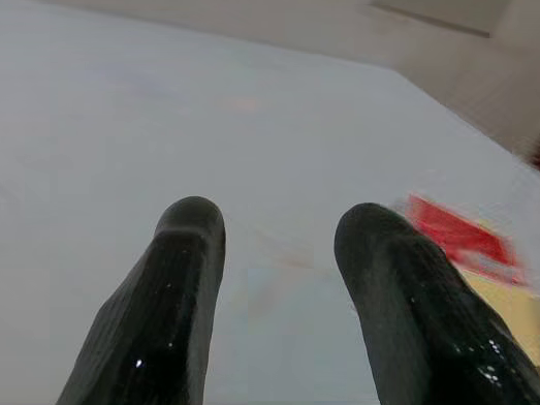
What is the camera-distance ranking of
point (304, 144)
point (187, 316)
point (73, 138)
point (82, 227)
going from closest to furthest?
point (187, 316)
point (82, 227)
point (73, 138)
point (304, 144)

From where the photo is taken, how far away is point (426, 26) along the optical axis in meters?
0.908

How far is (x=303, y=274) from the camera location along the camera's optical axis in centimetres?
25.0

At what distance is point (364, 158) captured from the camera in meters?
0.431

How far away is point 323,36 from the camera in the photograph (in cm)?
88.5

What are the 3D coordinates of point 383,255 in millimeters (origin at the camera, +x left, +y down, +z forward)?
(-21, 10, 80)

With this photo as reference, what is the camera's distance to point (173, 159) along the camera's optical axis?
1.078 ft

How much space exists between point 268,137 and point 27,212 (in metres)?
0.240

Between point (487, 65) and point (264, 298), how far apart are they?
99.3cm

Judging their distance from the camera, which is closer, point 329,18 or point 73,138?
point 73,138

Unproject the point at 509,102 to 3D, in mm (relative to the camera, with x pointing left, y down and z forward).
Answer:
(-603, -252, 1064)

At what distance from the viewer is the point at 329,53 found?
90.7 cm

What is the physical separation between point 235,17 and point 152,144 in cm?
59.6

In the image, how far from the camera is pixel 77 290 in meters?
0.196

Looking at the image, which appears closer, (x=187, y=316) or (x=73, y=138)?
(x=187, y=316)

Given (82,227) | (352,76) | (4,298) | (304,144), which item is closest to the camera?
(4,298)

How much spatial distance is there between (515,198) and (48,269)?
1.443 feet

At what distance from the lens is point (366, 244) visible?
8.9cm

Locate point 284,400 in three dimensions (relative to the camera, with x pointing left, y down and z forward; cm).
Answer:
(-0.6, 8.2, 17.7)

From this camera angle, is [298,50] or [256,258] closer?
[256,258]

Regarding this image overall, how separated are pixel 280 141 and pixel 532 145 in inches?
40.55

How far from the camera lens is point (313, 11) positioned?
85.6 centimetres

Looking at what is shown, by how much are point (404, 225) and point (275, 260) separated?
16.8cm
